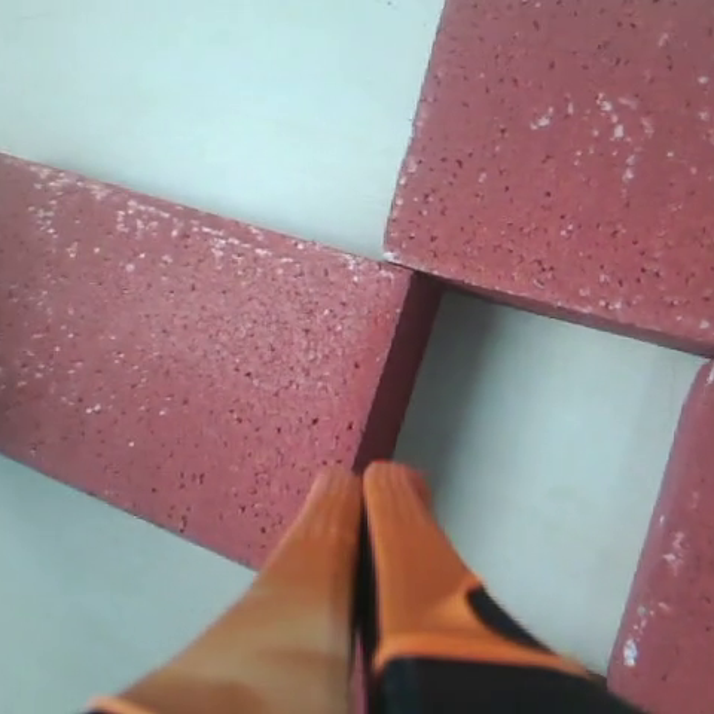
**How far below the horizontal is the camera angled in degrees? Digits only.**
71

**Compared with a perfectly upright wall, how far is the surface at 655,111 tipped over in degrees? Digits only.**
89

